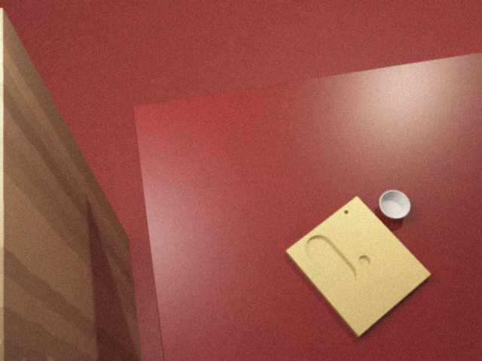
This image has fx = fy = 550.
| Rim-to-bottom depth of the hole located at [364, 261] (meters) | 0.005 |
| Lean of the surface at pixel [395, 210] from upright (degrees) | 90 |
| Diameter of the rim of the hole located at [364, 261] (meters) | 0.022 |
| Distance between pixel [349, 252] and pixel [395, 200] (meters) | 0.142 |
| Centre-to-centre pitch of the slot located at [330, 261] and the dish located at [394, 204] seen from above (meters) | 0.164 |
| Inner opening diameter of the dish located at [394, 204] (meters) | 0.053 |
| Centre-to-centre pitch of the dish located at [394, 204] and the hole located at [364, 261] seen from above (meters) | 0.124 |
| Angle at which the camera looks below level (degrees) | 65 |
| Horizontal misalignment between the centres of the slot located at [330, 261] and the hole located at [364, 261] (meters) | 0.060 |
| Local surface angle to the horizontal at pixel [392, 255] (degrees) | 0 |
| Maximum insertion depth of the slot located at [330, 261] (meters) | 0.006 |
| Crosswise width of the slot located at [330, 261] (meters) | 0.052 |
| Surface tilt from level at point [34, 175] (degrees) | 90 |
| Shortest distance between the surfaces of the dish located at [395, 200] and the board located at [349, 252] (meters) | 0.014 |
